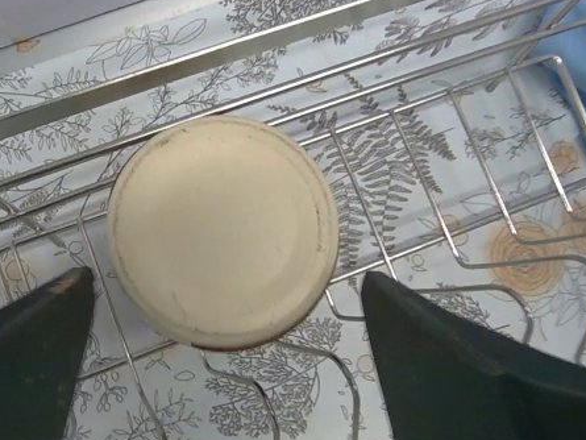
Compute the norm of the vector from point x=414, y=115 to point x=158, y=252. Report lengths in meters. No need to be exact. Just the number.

0.18

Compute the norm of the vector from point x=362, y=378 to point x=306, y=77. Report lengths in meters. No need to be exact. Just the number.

0.15

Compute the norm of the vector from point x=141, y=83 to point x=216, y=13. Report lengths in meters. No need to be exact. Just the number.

0.13

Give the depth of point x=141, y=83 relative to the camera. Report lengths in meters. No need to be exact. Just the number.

0.15

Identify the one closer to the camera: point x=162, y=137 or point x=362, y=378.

point x=162, y=137

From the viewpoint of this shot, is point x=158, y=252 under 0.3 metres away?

yes

